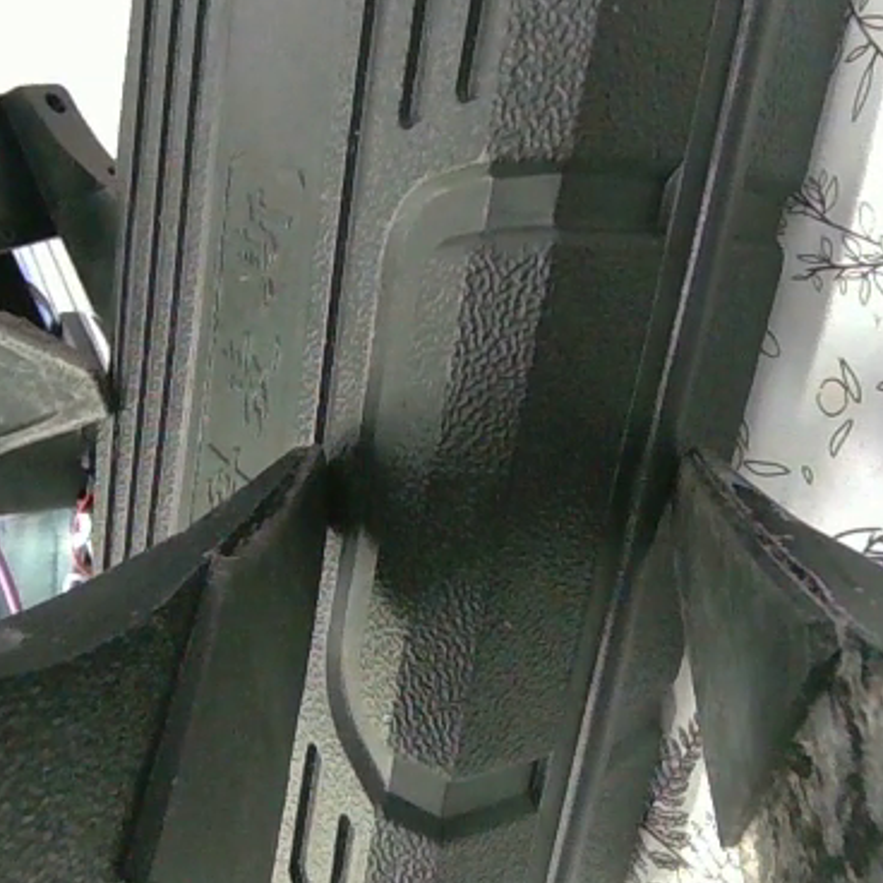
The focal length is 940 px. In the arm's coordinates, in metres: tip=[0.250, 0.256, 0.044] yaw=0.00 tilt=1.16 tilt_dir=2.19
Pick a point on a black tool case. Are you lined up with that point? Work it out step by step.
Black tool case: pixel (485, 34)
Going straight down, the gripper lands at: (503, 468)
Gap right in the picture ≈ 0.025 m
Gap up in the picture ≈ 0.058 m
Picture right, in the arm's axes = (cos(yaw), sin(yaw)) = (cos(0.00), sin(0.00)) = (1.000, 0.000)
Picture up, in the arm's axes = (-sin(yaw), cos(yaw)) = (0.000, 1.000)
Move = gap right × picture right + gap up × picture up = 0.025 × (1.000, 0.000) + 0.058 × (0.000, 1.000) = (0.025, 0.058) m
Goal = tip + move = (0.250, 0.256) + (0.025, 0.058) = (0.275, 0.314) m
Distance to move = √(0.025² + 0.058²) = 0.063 m
Lined up (within 0.02 m)? 0.063 ≥ 0.02, so no
